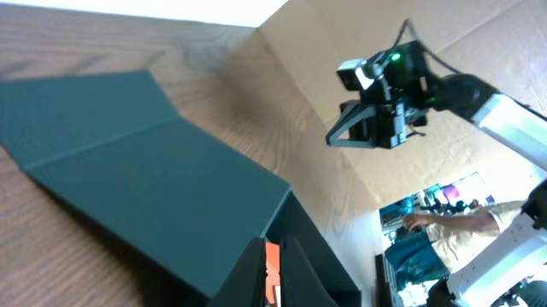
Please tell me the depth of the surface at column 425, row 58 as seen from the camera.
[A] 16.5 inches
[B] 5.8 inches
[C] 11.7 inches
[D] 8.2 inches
A

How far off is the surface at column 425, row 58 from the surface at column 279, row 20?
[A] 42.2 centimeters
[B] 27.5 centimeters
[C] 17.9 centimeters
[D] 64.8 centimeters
D

